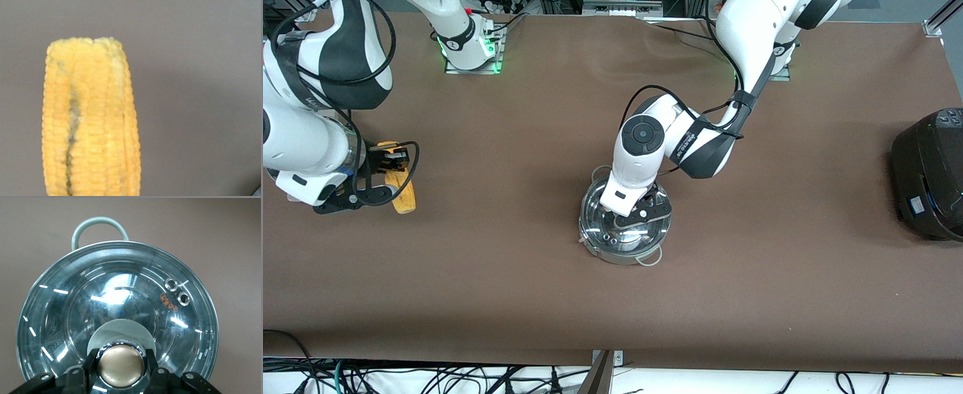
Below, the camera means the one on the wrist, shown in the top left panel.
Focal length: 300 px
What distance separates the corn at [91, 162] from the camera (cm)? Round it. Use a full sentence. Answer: In this image, the depth of the corn at [91, 162] is roughly 12 centimeters.
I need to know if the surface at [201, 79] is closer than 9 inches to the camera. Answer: Nope.
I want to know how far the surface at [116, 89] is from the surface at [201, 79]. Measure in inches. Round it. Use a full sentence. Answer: The actual distance between the surface at [116, 89] and the surface at [201, 79] is close to 15 inches.
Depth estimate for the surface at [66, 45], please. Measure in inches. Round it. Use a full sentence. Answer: The surface at [66, 45] appears at a camera distance of 5 inches.
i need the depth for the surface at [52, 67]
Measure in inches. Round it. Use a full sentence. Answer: From the lens, the surface at [52, 67] is about 5 inches away.
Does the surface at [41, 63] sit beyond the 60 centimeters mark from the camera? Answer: Nope.
